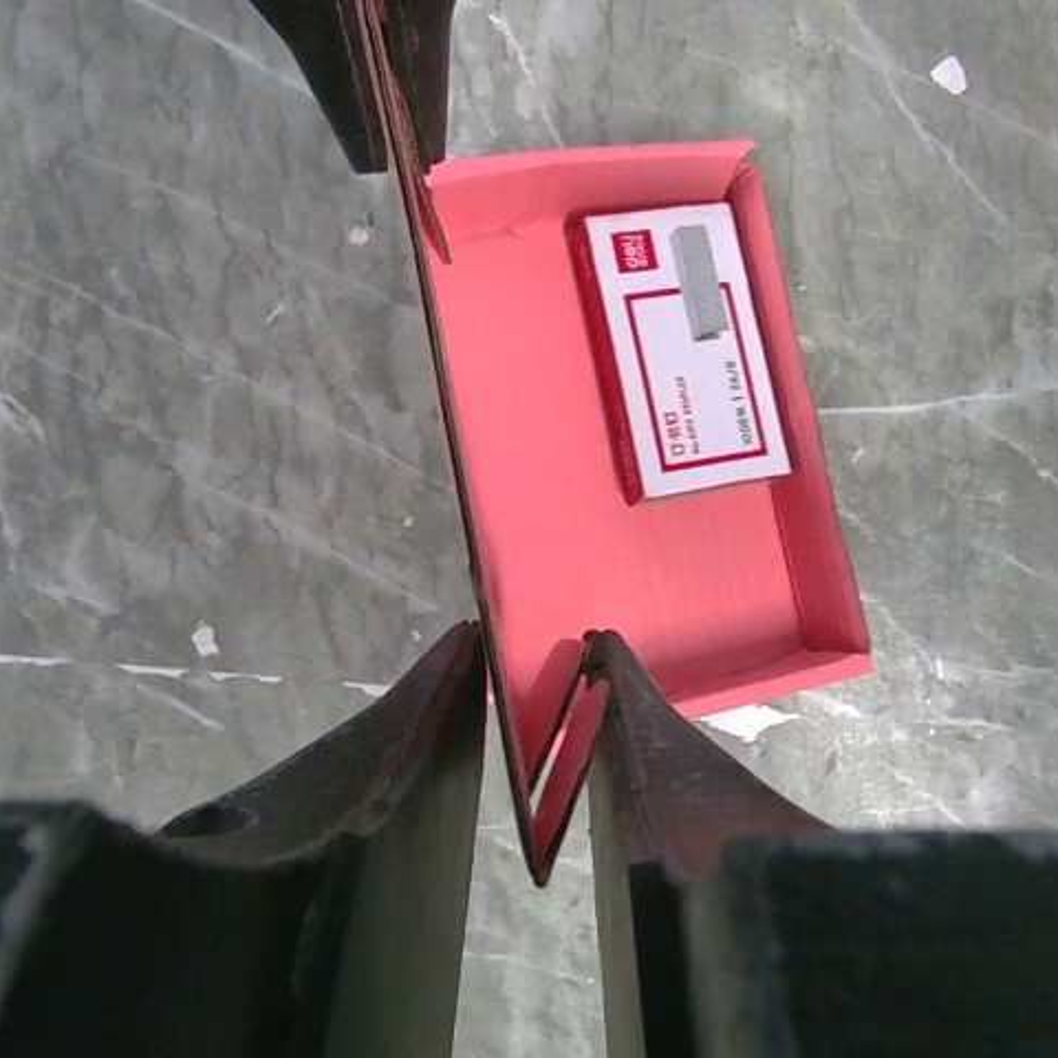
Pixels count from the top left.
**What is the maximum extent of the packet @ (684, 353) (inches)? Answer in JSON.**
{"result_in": 2.7}

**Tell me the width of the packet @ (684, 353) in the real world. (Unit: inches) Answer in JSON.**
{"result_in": 1.6}

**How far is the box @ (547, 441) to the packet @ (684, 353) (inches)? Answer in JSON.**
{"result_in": 1.5}

